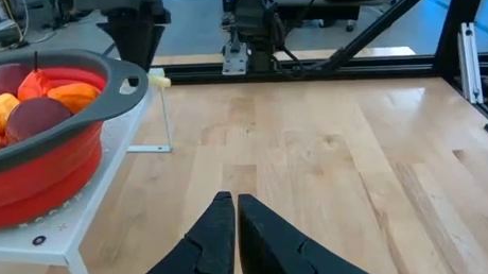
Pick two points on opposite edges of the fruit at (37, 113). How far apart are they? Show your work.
Real size ≈ 3.6 cm
Opposite edges: (7, 128), (61, 103)
Size in pixels = √((61 − 7)² + (128 − 103)²) = 60 px
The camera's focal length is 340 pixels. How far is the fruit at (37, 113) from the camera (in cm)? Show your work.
Depth = focal length × real size / size in pixels = 340 × 3.6 / 60 = 20.4 cm
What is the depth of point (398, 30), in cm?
297.4
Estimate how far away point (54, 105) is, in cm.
22.7
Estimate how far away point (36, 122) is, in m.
0.215
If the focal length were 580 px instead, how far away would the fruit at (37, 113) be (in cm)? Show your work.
Depth = focal length × real size / size in pixels = 580 × 3.6 / 60 = 34.8 cm
